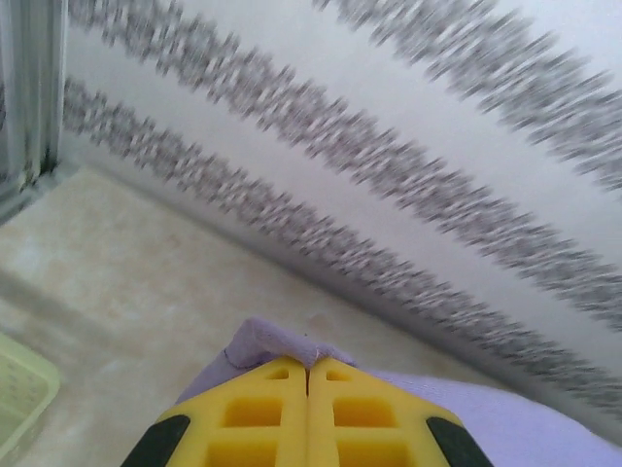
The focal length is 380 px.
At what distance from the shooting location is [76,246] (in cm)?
41.4

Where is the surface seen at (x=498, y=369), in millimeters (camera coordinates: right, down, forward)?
(295, 202, 578)

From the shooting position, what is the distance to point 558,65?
32.4 centimetres

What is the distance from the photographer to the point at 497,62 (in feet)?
1.09

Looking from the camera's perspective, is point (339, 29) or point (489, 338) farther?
point (489, 338)

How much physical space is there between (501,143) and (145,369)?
16.16 inches

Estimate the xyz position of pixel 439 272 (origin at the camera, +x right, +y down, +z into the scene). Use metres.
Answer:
(0.173, 0.046, 0.489)

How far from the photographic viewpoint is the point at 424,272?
19.47 inches

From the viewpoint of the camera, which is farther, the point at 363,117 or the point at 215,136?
the point at 215,136

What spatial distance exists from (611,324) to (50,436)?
2.046 ft

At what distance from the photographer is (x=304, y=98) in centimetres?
38.7

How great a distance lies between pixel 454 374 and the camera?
0.55 m

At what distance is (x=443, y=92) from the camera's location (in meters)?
0.36

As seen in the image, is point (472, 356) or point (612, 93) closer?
point (612, 93)

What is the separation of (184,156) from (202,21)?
154 mm

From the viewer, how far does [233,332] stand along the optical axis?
0.43m

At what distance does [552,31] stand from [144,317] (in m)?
0.46

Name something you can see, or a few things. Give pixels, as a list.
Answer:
- inside-out t-shirt [505,418]
